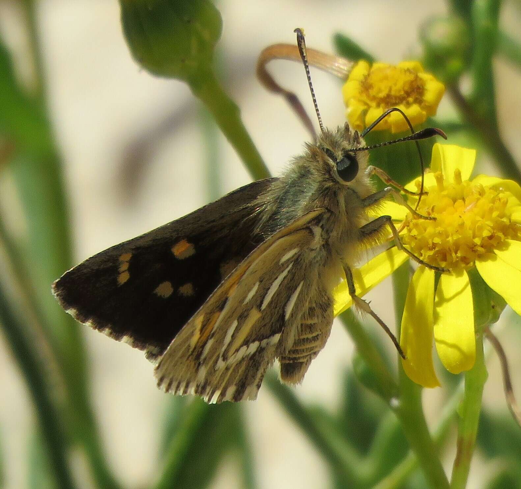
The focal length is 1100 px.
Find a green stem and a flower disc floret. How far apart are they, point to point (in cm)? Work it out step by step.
Green stem: at (469, 417), depth ≈ 7.9 cm
Flower disc floret: at (390, 94), depth ≈ 8.6 cm
Difference in the image plane ≈ 2.5 cm
Depth difference = 8.6 − 7.9 = 0.7 cm
Straight-line distance = √(difference in the image plane² + depth difference²) = √(2.5² + 0.7²) = 2.6 cm
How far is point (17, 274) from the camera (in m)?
0.10
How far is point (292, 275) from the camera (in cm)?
8.4
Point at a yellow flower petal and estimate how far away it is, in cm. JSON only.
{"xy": [419, 329], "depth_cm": 7.8}
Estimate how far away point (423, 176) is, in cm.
8.4
